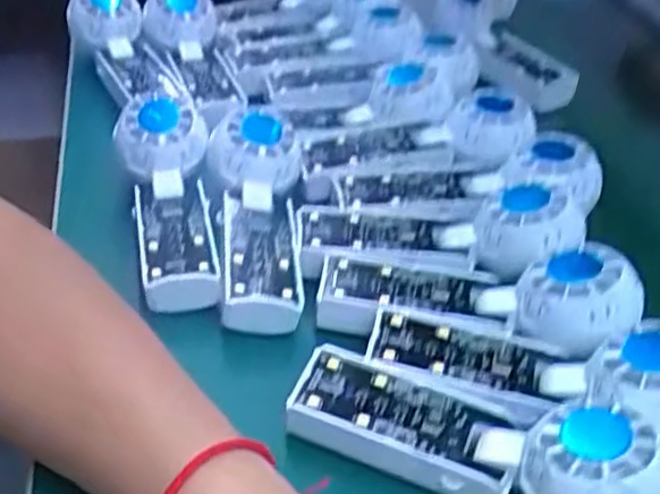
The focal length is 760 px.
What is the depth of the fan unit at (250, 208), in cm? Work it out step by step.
Endpoints: (251, 108), (258, 335)
Real size ≈ 14.4 cm
Size in pixels = √((258 - 251)² + (335 - 108)²) = 227 px
Depth = focal length · real size / size in pixels = 760 · 14.4 / 227 = 48.2 cm
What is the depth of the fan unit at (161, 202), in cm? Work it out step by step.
Endpoints: (155, 91), (177, 312)
Real size ≈ 14.2 cm
Size in pixels = √((177 - 155)² + (312 - 91)²) = 222 px
Depth = focal length · real size / size in pixels = 760 · 14.2 / 222 = 48.6 cm
